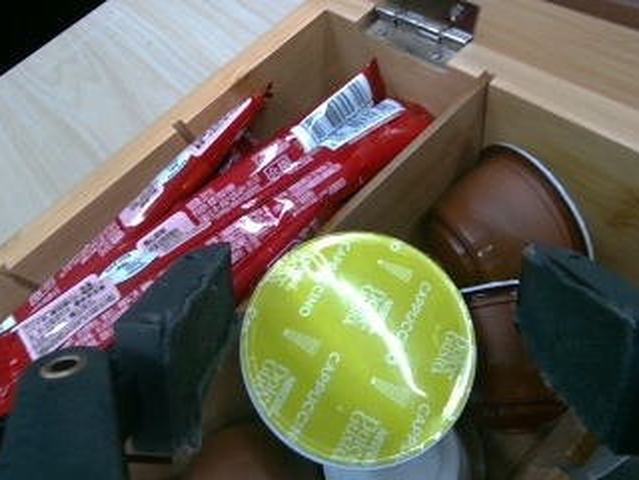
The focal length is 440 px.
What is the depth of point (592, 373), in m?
0.07
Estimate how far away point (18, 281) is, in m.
0.13
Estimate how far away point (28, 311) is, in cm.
13.0
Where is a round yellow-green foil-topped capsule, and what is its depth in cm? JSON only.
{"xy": [360, 347], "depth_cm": 9.6}
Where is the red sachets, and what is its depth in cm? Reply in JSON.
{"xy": [214, 219], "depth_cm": 12.3}
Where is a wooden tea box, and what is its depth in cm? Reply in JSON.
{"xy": [634, 189], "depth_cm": 10.9}
